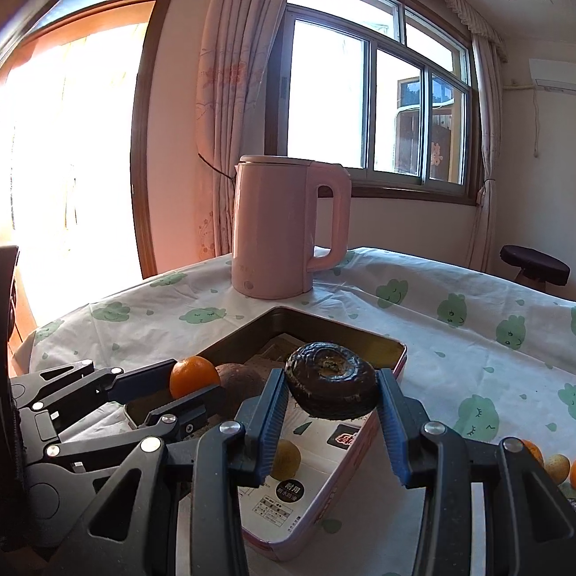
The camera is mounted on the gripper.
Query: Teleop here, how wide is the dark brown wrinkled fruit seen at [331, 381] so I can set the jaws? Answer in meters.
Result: 0.037 m.
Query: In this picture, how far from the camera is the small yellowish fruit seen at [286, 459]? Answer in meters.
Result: 0.157 m.
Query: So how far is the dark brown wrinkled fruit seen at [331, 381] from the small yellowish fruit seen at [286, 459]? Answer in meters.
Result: 0.092 m.
